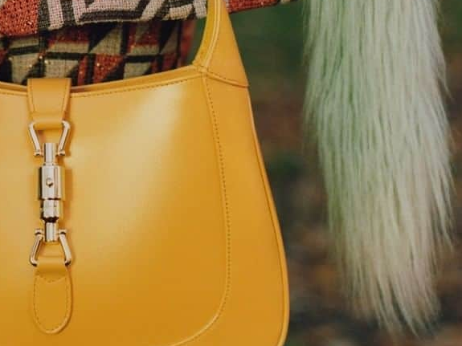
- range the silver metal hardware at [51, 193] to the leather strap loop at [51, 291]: 2.3 inches
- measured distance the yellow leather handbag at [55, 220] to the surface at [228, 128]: 4.7 inches
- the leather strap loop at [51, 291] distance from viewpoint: 41.0 inches
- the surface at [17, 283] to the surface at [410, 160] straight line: 11.0 inches
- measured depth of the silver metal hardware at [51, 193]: 40.8 inches
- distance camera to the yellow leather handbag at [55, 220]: 40.9 inches
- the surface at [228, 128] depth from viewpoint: 41.6 inches
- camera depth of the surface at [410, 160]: 44.8 inches
